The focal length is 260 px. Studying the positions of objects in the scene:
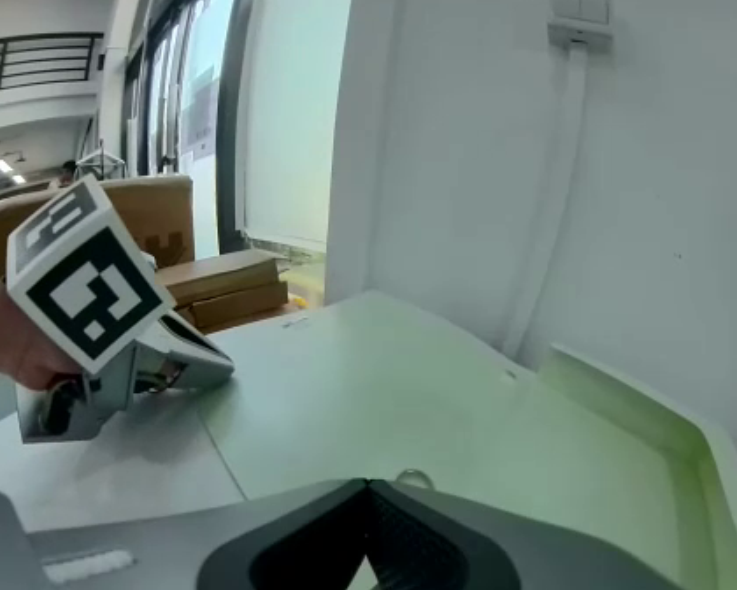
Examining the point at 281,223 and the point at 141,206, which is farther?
the point at 281,223

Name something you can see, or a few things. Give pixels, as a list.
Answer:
- clasp [409,482]

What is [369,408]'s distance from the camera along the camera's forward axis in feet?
0.732

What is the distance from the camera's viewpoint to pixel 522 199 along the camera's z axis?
33.3cm

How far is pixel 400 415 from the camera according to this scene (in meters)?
0.219

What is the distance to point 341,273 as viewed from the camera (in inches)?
20.11

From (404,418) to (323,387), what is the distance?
0.084m

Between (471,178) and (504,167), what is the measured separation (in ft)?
0.160

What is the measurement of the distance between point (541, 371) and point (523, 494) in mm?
163

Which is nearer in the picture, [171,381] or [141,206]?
[171,381]

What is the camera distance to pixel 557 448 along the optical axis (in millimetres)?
189

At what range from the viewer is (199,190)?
139.7 cm

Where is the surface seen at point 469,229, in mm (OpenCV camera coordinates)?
(147, -100, 381)

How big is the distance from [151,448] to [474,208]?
46.2 cm

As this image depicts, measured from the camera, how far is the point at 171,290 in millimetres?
394

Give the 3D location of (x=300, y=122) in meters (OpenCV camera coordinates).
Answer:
(-0.250, -0.665, 0.944)

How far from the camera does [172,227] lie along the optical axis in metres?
0.548

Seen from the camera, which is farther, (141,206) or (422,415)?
(141,206)
